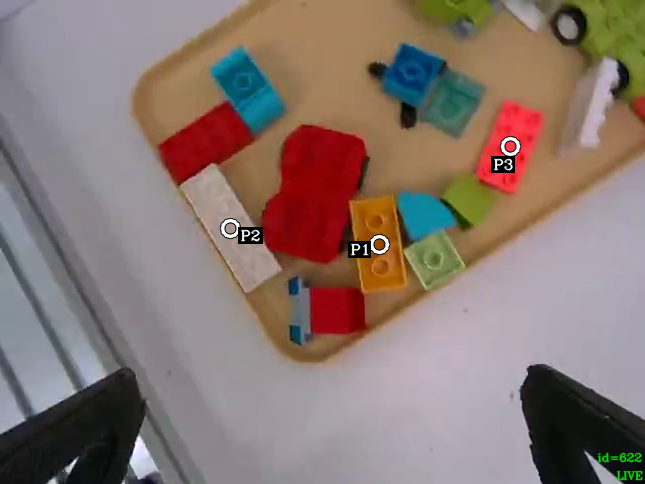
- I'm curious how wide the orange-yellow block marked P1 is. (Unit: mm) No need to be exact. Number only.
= 32
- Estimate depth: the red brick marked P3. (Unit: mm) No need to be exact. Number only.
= 289
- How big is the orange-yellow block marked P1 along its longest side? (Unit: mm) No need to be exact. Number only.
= 65
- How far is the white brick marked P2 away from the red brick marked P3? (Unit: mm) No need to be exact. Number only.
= 216
